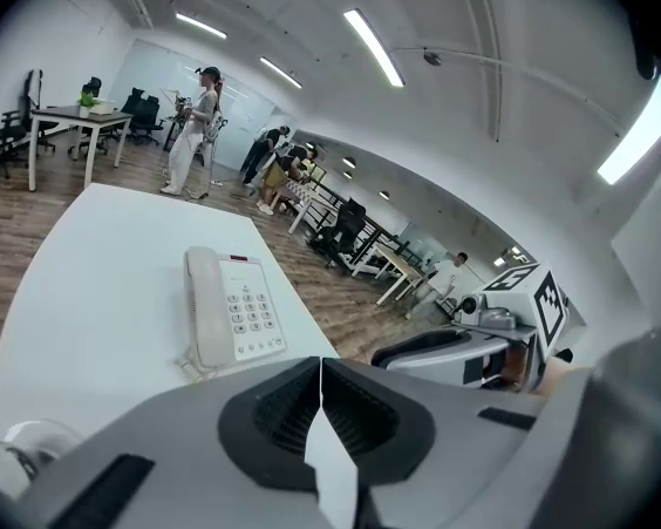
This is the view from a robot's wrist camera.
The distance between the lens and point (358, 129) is 3.2 meters.
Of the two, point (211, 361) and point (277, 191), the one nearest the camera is point (211, 361).
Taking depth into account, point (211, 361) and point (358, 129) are 4.3 meters apart.
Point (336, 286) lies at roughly 2.4 meters from the camera.
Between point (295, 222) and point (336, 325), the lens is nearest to point (336, 325).
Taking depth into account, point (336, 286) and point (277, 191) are 2.2 meters apart.
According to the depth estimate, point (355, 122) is 3.2 meters from the camera.
